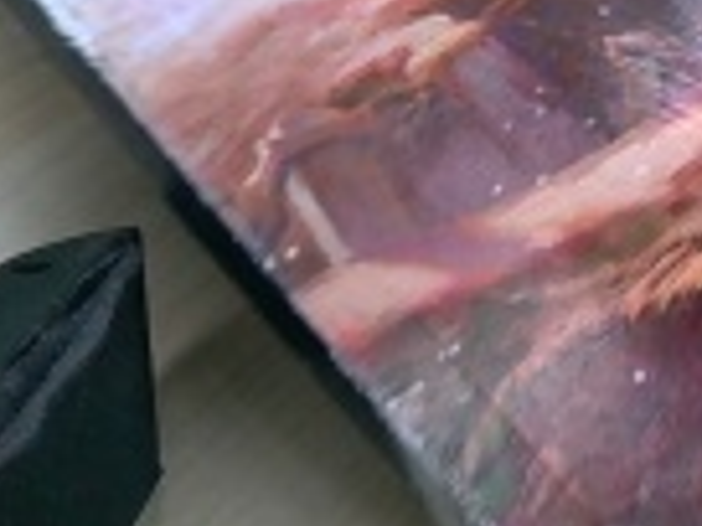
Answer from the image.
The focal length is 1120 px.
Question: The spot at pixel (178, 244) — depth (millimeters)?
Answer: That's 115 mm.

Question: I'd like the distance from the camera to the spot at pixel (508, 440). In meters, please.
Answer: Close to 0.082 m.

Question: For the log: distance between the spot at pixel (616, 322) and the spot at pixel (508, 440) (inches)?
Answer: Around 0.5 in, point to point.

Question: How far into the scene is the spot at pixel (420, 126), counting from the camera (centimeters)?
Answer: Somewhere near 8.6 cm.

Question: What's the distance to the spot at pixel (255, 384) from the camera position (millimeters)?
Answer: Maybe 110 mm.

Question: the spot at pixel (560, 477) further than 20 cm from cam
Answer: No.

